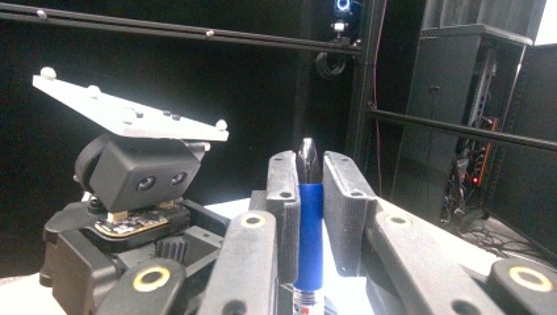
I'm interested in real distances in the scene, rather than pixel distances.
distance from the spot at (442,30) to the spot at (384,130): 55.3 cm.
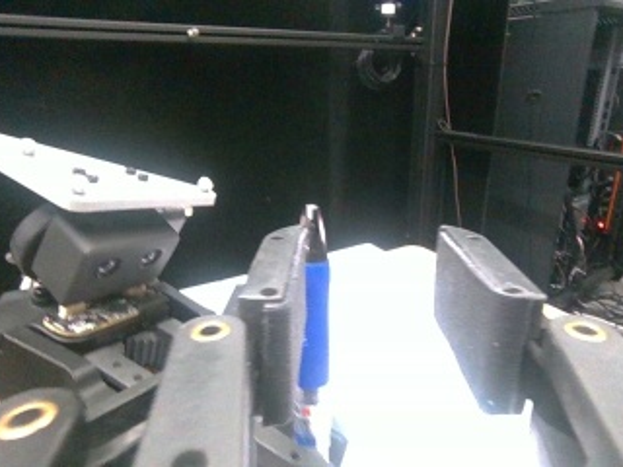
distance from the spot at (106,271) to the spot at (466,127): 147.9 cm.
